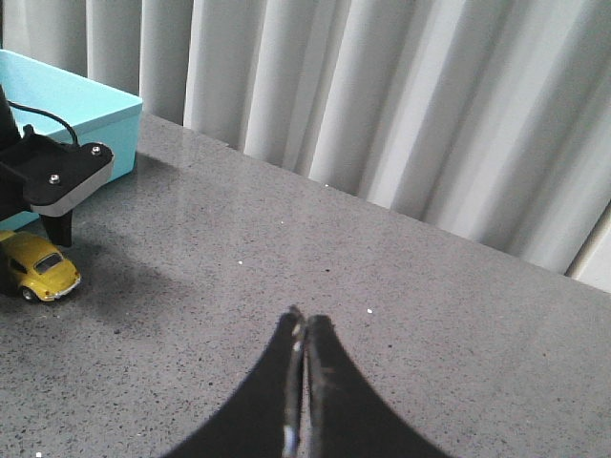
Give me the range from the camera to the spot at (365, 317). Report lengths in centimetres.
50.2 cm
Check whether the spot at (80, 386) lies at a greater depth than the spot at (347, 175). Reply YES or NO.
NO
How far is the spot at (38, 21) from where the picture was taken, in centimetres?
79.9 cm
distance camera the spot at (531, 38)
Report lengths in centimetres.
58.8 cm
